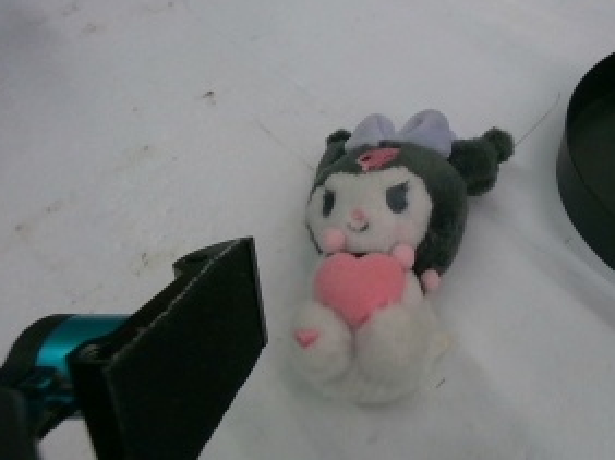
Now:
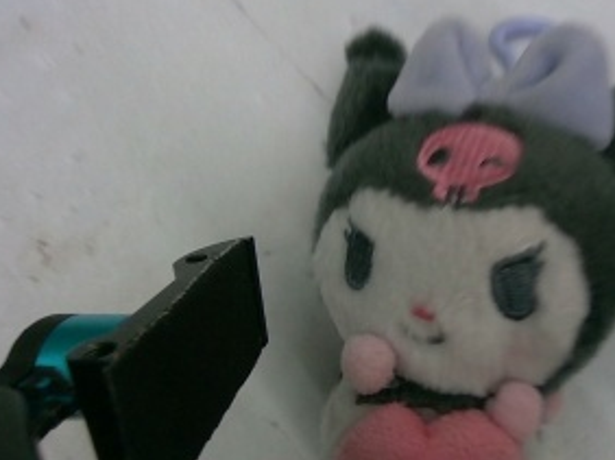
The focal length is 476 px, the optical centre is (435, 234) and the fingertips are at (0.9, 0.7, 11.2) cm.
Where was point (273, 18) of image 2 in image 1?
[287, 135]
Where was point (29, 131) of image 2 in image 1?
[142, 199]
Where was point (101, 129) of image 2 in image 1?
[184, 195]
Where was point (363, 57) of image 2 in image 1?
[334, 141]
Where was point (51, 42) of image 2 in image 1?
[159, 156]
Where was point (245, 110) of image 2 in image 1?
[268, 180]
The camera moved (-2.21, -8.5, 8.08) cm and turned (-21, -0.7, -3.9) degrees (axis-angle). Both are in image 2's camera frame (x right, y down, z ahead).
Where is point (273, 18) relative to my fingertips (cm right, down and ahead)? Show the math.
Match in image 1: (287, 135)
Lens distortion: small
Corrected for the turn = (287, 135) rotated by (21, 0.7, 3.9) degrees = (284, -83)
Parallax in y = -83 - 18 = -101 px
Pixels from centre = -83 - 234 = -317 px
Depth = (focal length · move down - pixels from centre · move ahead) / parallax = (476 · (-8.5) - (-317) · 8.08) / (-101) = (-4046 - (-2561.36)) / (-101) = -1484.64 / (-101) = 14.7 cm
Right of the camera = (x - centre x) · depth / focal length = (273 - 435) · 14.7 / 476 = -5.0 cm
Down from the camera = (y - centre y) · depth / focal length = (18 - 234) · 14.7 / 476 = -6.7 cm
Offset = (right, down, depth) - fingertips = (-5.0, -6.7, 14.7) - (0.9, 0.7, 11.2) = (-5.9, -7.4, 3.5) cm
Would the fingertips close on that exact spot? no
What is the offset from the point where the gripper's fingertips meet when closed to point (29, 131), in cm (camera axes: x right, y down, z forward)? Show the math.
Match in image 1: (142, 199)
Lens distortion: small
Corrected for the turn = (142, 199) rotated by (21, 0.7, 3.9) degrees = (128, -12)
Parallax in y = -12 - 131 = -143 px
Pixels from centre = -12 - 234 = -246 px
Depth = (focal length · move down - pixels from centre · move ahead) / parallax = (476 · (-8.5) - (-246) · 8.08) / (-143) = (-4046 - (-1987.68)) / (-143) = -2058.32 / (-143) = 14.4 cm
Right of the camera = (x - centre x) · depth / focal length = (29 - 435) · 14.4 / 476 = -12.3 cm
Down from the camera = (y - centre y) · depth / focal length = (131 - 234) · 14.4 / 476 = -3.1 cm
Offset = (right, down, depth) - fingertips = (-12.3, -3.1, 14.4) - (0.9, 0.7, 11.2) = (-13.2, -3.8, 3.2) cm
Would the fingertips close on that exact spot? no
